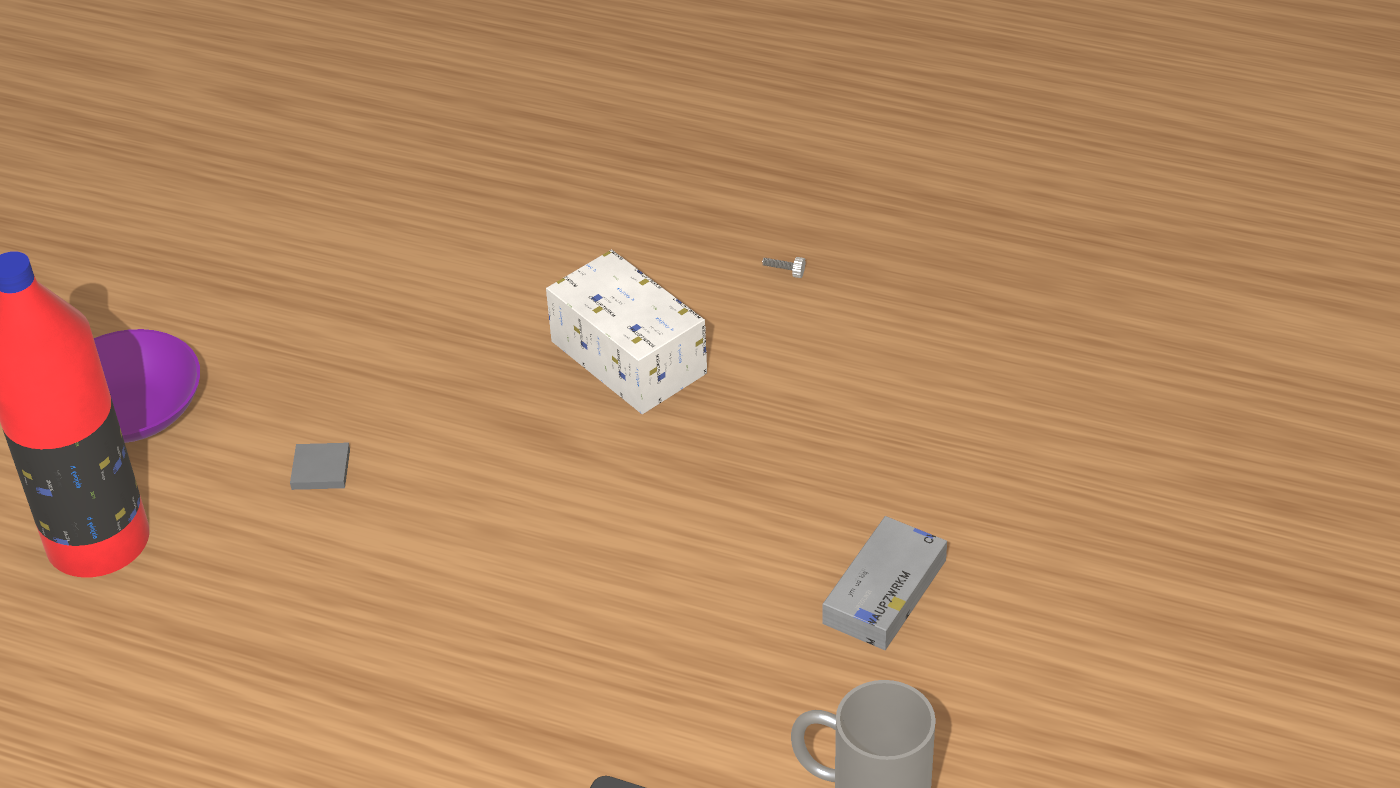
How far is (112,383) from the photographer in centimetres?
210.2

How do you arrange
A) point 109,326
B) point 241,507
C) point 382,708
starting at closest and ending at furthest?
point 382,708 → point 241,507 → point 109,326

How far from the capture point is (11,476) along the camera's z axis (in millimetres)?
2030

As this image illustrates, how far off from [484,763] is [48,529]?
42.4cm

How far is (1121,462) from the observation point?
2000mm

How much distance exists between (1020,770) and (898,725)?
11.6 centimetres

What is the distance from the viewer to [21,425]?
71.62 inches

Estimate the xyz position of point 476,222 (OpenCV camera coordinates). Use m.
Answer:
(-0.217, -0.167, 2.253)

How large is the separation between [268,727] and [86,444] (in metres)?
0.268

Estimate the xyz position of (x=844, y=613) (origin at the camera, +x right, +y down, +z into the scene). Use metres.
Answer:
(0.116, 0.176, 1.857)

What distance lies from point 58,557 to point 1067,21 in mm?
1185

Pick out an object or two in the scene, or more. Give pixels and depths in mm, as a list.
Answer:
- mug (875,731): 1735 mm
- box (627,331): 2038 mm

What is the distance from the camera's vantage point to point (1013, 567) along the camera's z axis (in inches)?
75.56

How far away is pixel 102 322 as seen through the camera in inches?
85.37

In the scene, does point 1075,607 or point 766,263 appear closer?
point 1075,607

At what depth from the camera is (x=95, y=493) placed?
1883 mm

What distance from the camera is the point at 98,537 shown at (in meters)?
1.914

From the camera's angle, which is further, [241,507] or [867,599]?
[241,507]
